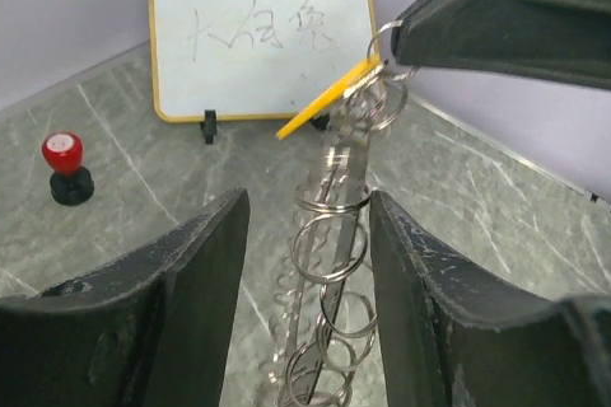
tcp to the red-capped knob along the approach axis, how far
Use inches. Number only. 8.5
distance left right from fingers to the red-capped knob (inches)? Number only. Use signs: + is right. -10.2
